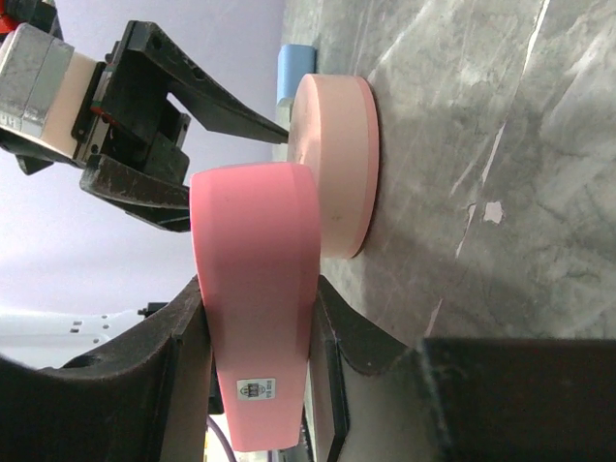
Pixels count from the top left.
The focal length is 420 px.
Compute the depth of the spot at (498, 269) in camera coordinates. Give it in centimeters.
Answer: 11.3
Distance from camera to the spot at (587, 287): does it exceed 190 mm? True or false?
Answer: False.
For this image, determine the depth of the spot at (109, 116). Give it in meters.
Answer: 0.242
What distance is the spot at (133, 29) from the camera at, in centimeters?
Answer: 24.3
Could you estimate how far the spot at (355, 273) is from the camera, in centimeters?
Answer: 22.7
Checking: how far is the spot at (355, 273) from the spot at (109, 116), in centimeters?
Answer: 17.0
